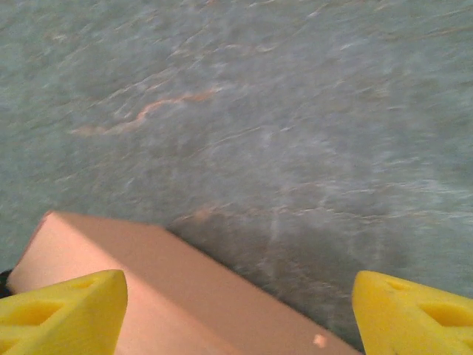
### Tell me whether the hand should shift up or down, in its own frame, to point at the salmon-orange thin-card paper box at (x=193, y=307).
down

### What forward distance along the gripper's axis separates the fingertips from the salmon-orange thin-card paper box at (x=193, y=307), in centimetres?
2.0

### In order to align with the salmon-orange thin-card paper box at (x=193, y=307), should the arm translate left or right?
left

